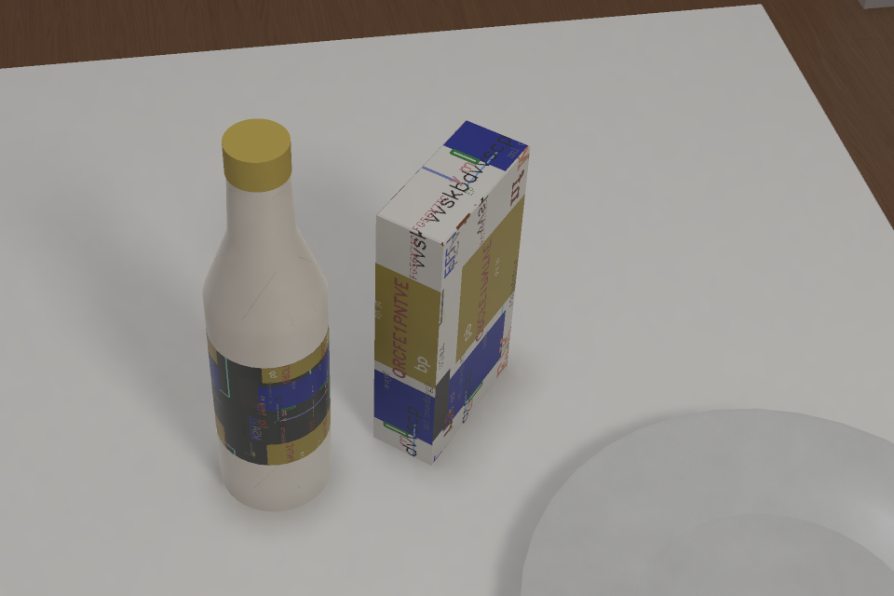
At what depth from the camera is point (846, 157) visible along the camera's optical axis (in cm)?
103.2

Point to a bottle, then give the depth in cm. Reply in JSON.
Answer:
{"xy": [267, 331], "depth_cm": 70.8}

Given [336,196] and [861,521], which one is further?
[336,196]

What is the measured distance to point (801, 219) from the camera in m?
0.986

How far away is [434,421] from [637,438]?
0.366 feet

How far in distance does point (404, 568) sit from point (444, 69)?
1.390ft

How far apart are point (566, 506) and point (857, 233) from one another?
0.315m

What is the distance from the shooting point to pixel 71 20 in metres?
2.677

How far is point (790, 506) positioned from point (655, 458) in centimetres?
7.7

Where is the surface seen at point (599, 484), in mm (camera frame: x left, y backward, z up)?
(-81, -804, -99)

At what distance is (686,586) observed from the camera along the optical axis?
30.73 inches

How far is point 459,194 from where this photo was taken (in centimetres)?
73.6

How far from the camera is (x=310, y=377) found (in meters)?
0.744

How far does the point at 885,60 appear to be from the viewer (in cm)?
269.8

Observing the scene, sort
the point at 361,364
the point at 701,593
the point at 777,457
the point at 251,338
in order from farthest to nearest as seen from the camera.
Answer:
the point at 361,364 > the point at 777,457 > the point at 701,593 > the point at 251,338

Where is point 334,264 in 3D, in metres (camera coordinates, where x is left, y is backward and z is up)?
(0.069, -0.939, 0.021)

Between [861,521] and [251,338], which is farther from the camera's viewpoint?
[861,521]

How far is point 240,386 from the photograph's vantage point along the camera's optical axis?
0.737 metres
